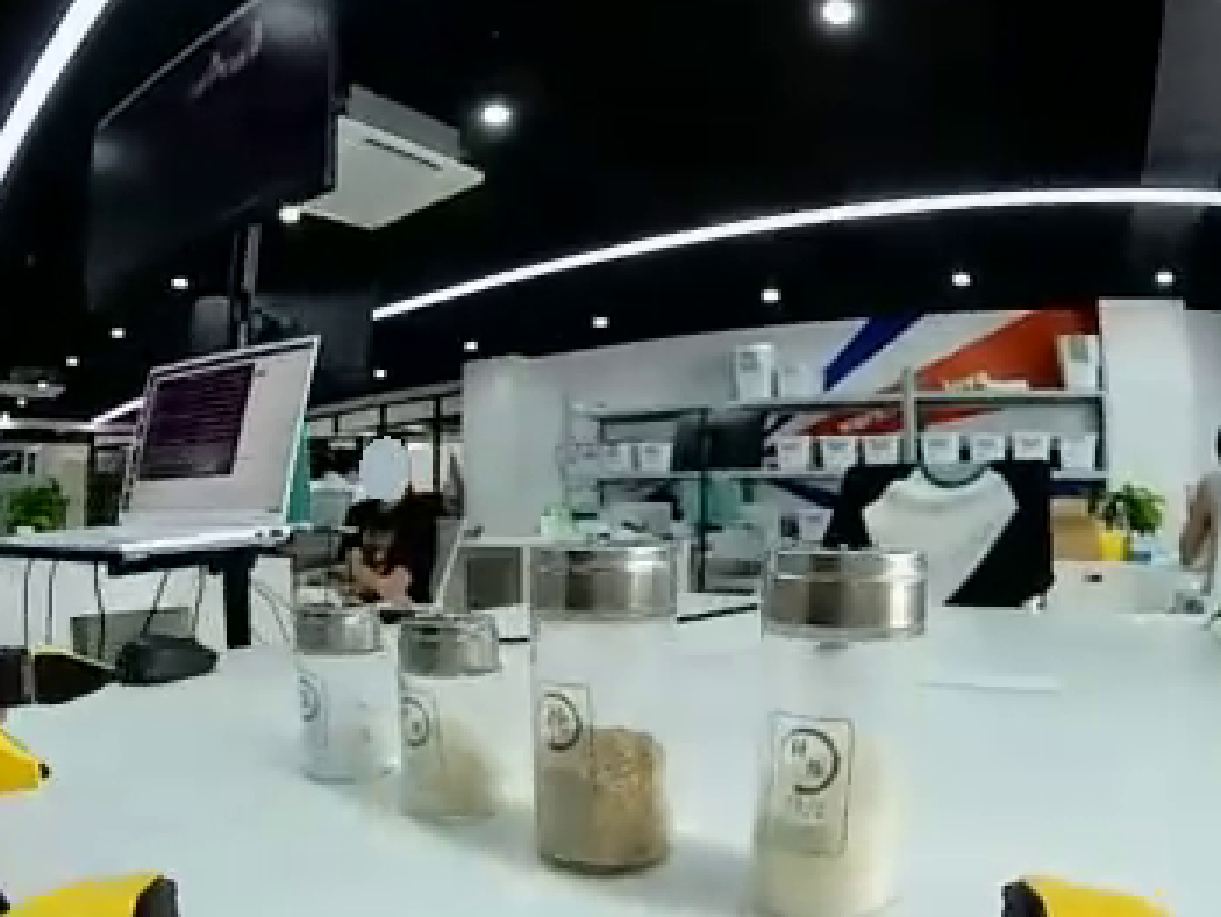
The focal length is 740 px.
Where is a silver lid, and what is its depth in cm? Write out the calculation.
Location: (825, 594)
Edge pixels: (844, 552), (844, 639)
Span in pixels = 639 - 552 = 87 px
Physical span ≈ 2.5 cm
Depth = focal length * physical span / span in pixels = 740 * 2.5 / 87 = 21.3 cm
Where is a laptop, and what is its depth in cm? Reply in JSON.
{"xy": [221, 420], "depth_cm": 86.8}
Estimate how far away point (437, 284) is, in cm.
505.6
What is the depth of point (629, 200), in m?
4.29
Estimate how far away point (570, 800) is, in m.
0.25
